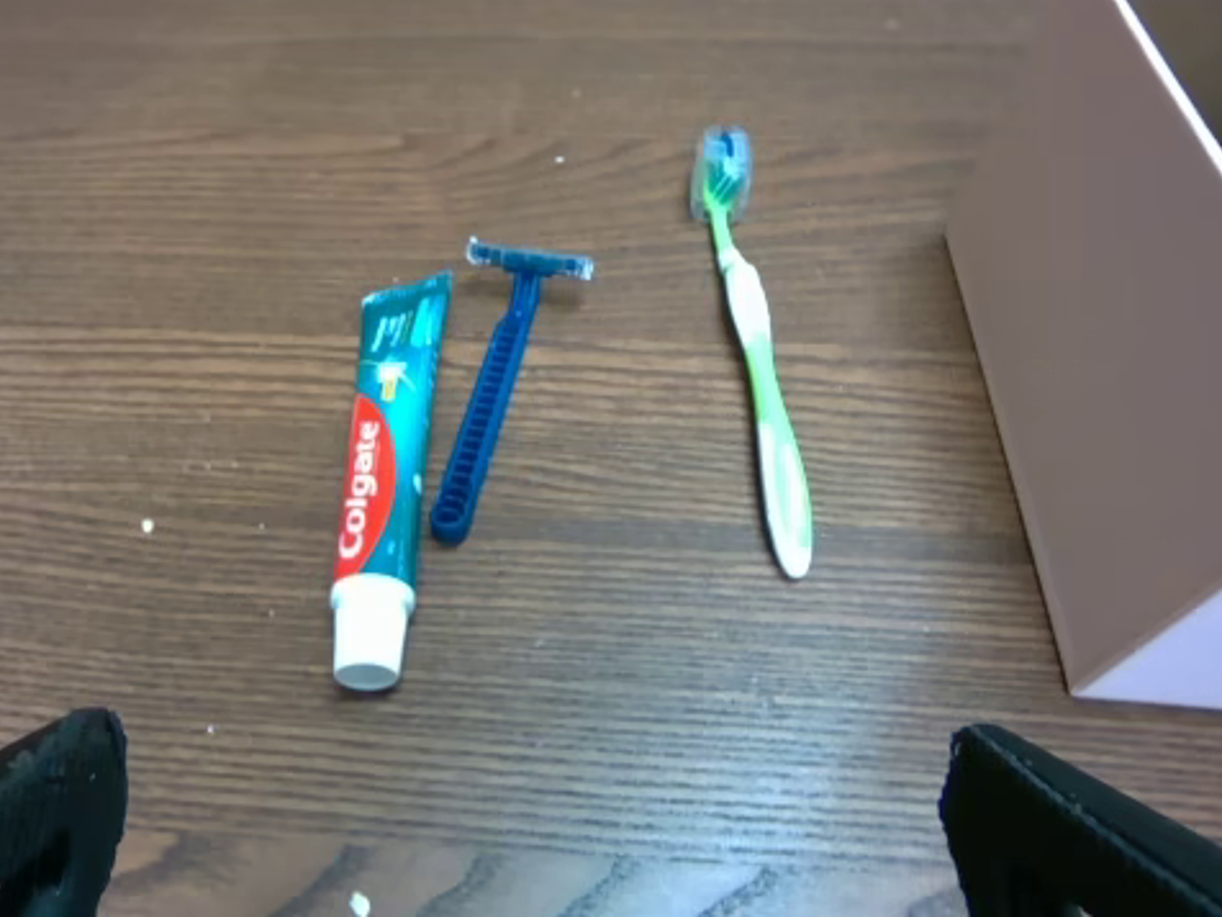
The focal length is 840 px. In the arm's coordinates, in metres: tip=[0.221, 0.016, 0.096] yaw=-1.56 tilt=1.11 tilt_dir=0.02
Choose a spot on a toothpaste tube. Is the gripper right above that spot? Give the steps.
Toothpaste tube: at (404, 312)
Where the gripper would land: (537, 909)
Error right in the picture ≈ -0.045 m
Error up in the picture ≈ 0.167 m
Picture right, in the arm's axes = (cos(yaw), sin(yaw)) = (cos(-1.56), sin(-1.56)) = (0.011, -1.000)
Picture up, in the arm's axes = (-sin(yaw), cos(yaw)) = (1.000, 0.011)
Move = error right · picture right + error up · picture up = -0.045 · (0.011, -1.000) + 0.167 · (1.000, 0.011) = (0.167, 0.047) m
New position = tip + move = (0.221, 0.016) + (0.167, 0.047) = (0.388, 0.063) m
Length of the move = √(0.167² + 0.047²) = 0.173 m
Lined up (within 0.02 m)? 0.173 ≥ 0.02, so no
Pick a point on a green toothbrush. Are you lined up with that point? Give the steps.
Green toothbrush: at (720, 196)
Where the gripper would land: (537, 909)
Error right in the picture ≈ 0.065 m
Error up in the picture ≈ 0.234 m
Picture right, in the arm's axes = (cos(yaw), sin(yaw)) = (cos(-1.56), sin(-1.56)) = (0.011, -1.000)
Picture up, in the arm's axes = (-sin(yaw), cos(yaw)) = (1.000, 0.011)
Move = error right · picture right + error up · picture up = 0.065 · (0.011, -1.000) + 0.234 · (1.000, 0.011) = (0.235, -0.062) m
New position = tip + move = (0.221, 0.016) + (0.235, -0.062) = (0.456, -0.046) m
Length of the move = √(0.235² + (-0.062)²) = 0.243 m
Lined up (within 0.02 m)? 0.243 ≥ 0.02, so no
